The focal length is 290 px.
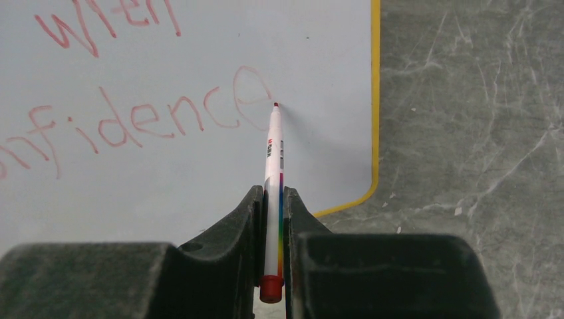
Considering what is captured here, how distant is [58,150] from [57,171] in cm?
1.9

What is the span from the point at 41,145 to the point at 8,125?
20mm

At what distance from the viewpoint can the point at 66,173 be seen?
0.21 metres

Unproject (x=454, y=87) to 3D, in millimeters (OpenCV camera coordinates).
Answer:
(220, -93, 376)

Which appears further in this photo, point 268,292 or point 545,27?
point 545,27

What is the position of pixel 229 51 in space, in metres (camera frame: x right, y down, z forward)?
(-0.037, -0.069, 0.185)

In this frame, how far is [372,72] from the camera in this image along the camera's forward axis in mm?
216

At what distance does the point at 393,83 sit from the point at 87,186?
35.0 cm

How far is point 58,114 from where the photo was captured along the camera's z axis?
183 millimetres

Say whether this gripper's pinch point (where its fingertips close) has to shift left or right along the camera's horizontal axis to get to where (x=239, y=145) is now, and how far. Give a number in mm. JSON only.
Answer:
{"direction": "left", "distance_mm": 32}

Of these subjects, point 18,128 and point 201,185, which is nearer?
point 18,128

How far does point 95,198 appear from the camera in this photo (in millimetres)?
224

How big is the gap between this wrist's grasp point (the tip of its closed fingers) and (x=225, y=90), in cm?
9.0

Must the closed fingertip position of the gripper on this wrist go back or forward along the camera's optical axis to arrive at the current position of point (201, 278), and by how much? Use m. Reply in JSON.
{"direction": "back", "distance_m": 0.100}

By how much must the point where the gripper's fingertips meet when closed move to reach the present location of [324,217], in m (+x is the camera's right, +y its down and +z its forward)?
(0.047, 0.048, 0.175)

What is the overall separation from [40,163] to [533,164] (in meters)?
0.50

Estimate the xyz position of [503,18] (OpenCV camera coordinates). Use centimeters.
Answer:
(31.2, -20.2, 41.0)

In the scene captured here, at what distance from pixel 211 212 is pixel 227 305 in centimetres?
20.3

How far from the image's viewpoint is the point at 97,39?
0.538 ft

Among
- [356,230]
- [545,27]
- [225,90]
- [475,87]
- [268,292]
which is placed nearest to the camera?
[268,292]

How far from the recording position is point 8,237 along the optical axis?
0.23m

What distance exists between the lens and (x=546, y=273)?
1.038 ft

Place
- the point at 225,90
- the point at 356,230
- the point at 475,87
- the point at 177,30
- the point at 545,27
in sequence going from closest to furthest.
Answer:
1. the point at 177,30
2. the point at 225,90
3. the point at 356,230
4. the point at 475,87
5. the point at 545,27

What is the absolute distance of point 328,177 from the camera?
26.6 centimetres

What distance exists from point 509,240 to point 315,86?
296 millimetres

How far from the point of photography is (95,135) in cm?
19.6

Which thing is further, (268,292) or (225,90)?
(225,90)
